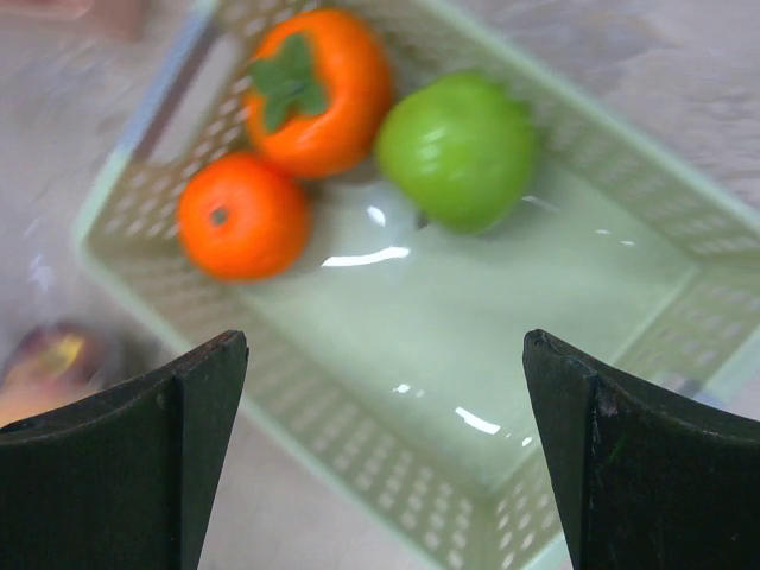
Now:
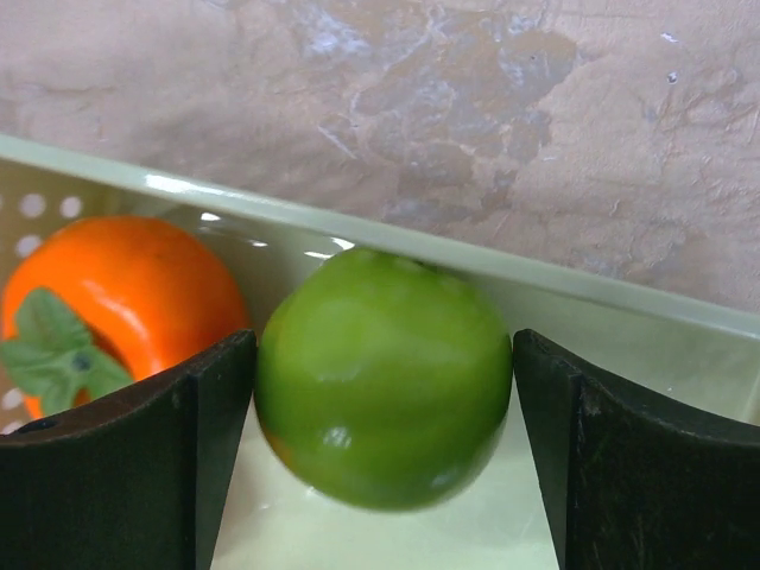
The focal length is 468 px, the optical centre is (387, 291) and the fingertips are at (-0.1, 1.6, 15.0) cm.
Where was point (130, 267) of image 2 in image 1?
[350, 42]
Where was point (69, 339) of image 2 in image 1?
[297, 71]
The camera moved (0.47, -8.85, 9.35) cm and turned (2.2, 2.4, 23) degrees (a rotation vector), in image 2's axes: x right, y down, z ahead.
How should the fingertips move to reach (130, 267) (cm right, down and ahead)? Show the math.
Same point in image 1: (350, 42)
Lens distortion: small
Corrected for the turn = (350, 42) rotated by (-2.2, -2.4, -23) degrees = (241, 100)
Shift in y = 100 - 267 = -167 px
Pixels from centre = 100 - 291 = -191 px
Depth = (focal length · move down - pixels from centre · move ahead) / shift = (468 · (-8.85) - (-191) · 9.35) / (-167) = (-4141.8 - (-1785.85)) / (-167) = -2355.95 / (-167) = 14.1 cm
Right of the camera ≈ -7.9 cm
Down from the camera ≈ -0.7 cm
From the fingertips = (right, down, depth) - fingertips = (-7.9, -0.7, 14.1) - (-0.1, 1.6, 15.0) = (-7.8, -2.3, -0.9) cm
Between the fingers? no
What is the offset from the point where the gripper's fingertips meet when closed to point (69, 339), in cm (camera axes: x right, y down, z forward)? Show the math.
Same point in image 1: (297, 71)
Lens distortion: small
Corrected for the turn = (297, 71) rotated by (-2.2, -2.4, -23) degrees = (203, 145)
Shift in y = 145 - 339 = -194 px
Pixels from centre = 145 - 291 = -146 px
Depth = (focal length · move down - pixels from centre · move ahead) / shift = (468 · (-8.85) - (-146) · 9.35) / (-194) = (-4141.8 - (-1365.1)) / (-194) = -2776.7 / (-194) = 14.3 cm
Right of the camera ≈ -9.9 cm
Down from the camera ≈ 1.5 cm
From the fingertips = (right, down, depth) - fingertips = (-9.9, 1.5, 14.3) - (-0.1, 1.6, 15.0) = (-9.8, -0.1, -0.7) cm
Between the fingers? no
